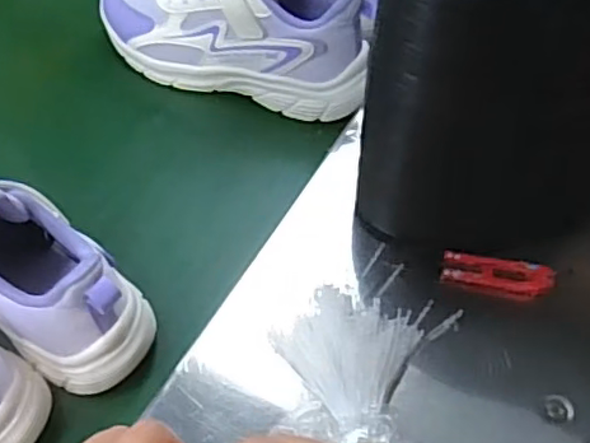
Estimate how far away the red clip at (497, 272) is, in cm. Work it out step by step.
Endpoints: (441, 267), (553, 285)
Actual size ≈ 7.5 cm
Apparent size = sqrt((553 - 441)^2 + (285 - 267)^2) = 113 px
Focal length ≈ 720 px
Depth = focal length * actual size / apparent size = 720 * 7.5 / 113 = 47.8 cm
